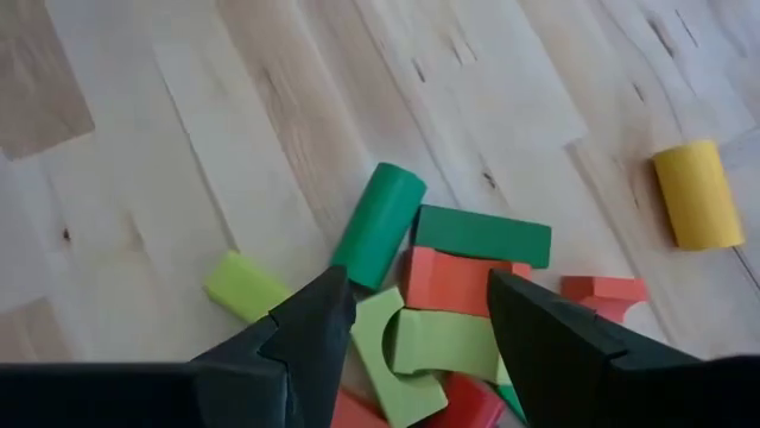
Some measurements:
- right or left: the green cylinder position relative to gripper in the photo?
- Left.
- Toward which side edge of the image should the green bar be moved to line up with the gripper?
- Left.
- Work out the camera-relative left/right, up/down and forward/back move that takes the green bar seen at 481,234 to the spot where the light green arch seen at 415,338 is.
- Left by 3.7 centimetres, down by 4.8 centimetres, back by 2.4 centimetres.
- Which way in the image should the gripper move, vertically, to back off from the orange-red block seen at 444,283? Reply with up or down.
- Up.
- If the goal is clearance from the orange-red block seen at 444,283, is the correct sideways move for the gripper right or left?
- Left.
